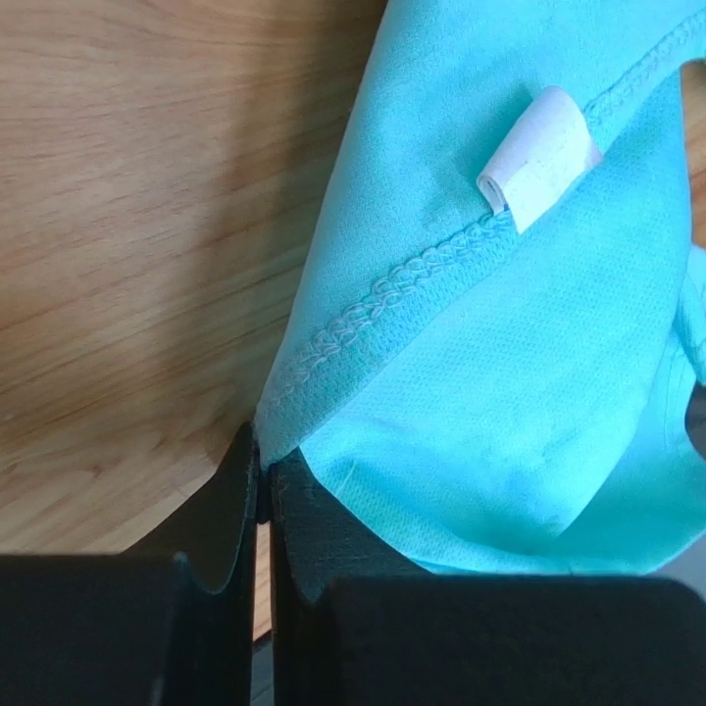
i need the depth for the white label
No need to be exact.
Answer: 12 centimeters
